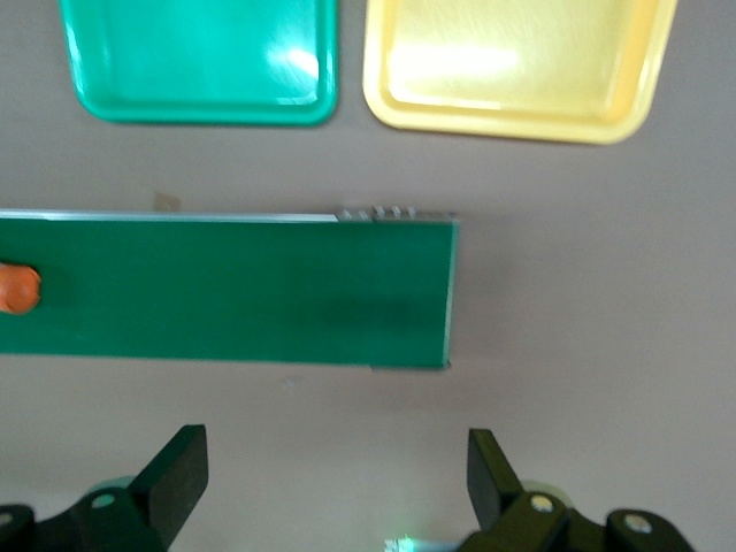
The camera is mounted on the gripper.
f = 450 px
The surface at x=695, y=299 — depth?

approximately 491 millimetres

How far apart, point to point, are the surface at x=706, y=106 and the surface at x=505, y=44?

approximately 206 millimetres

Please tell me the depth of the surface at x=332, y=416 as seen from the camera.

approximately 560 millimetres

If I drew a straight line from the surface at x=332, y=416 to the surface at x=695, y=299, how long would it be?

approximately 441 millimetres

What's the range from the camera to the surface at x=706, y=106?

approximately 428 millimetres

am i right that the surface at x=505, y=44 is further from camera than the surface at x=61, y=390

no

What depth does the camera see the surface at x=556, y=401 at?

approximately 540 millimetres

How far does the surface at x=61, y=390 sit from the surface at x=556, y=401?

approximately 622 millimetres

